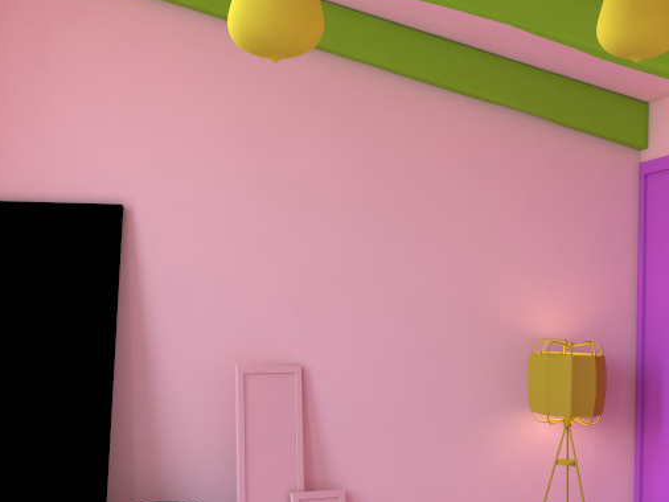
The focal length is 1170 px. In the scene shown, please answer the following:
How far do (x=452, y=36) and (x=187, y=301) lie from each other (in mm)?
2239

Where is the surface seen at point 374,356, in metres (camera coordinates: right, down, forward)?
(0.24, 0.63, 7.10)

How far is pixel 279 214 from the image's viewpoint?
7.06 meters

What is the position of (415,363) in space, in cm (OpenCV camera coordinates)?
(49, 68, 712)

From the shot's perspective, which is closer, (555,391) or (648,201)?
(555,391)

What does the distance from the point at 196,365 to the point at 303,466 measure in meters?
0.87

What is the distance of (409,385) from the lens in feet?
23.3

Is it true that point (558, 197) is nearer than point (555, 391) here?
No

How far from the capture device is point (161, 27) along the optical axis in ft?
23.0

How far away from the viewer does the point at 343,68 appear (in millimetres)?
7116

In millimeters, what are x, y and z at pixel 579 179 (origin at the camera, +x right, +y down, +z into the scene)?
(1516, -446, 7244)

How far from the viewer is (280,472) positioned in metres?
6.88

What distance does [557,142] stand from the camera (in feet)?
23.7

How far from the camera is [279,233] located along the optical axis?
7.06 metres

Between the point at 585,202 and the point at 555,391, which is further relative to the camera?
the point at 585,202

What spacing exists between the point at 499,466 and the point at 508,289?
1.07 m

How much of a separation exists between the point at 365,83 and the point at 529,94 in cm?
100

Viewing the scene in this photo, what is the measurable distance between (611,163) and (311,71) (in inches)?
76.5

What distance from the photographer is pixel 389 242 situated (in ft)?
23.4

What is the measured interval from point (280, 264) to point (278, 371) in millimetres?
640

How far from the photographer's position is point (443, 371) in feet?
23.4
